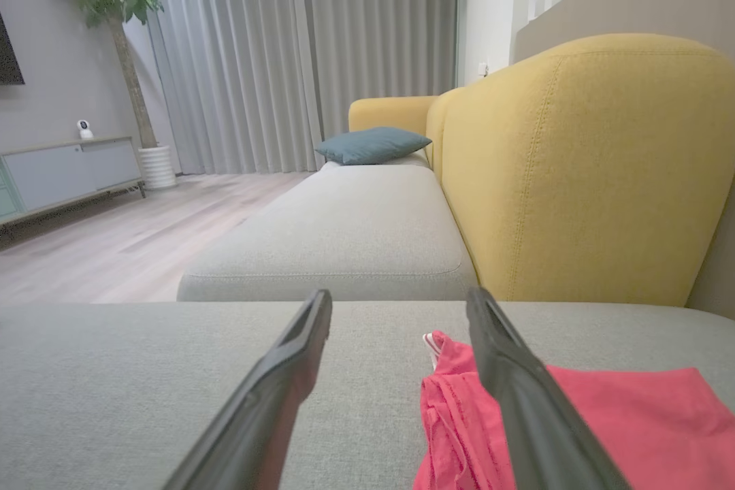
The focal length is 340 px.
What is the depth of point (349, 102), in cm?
343.5
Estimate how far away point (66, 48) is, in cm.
234.1
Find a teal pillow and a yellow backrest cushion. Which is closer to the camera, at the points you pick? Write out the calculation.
Teal pillow: pixel (368, 147), depth ≈ 159.5 cm
Yellow backrest cushion: pixel (592, 143), depth ≈ 41.7 cm
Depths: 41.7 < 159.5
Answer: yellow backrest cushion
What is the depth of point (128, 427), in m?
0.24
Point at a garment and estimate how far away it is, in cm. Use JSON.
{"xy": [680, 444], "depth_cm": 18.6}
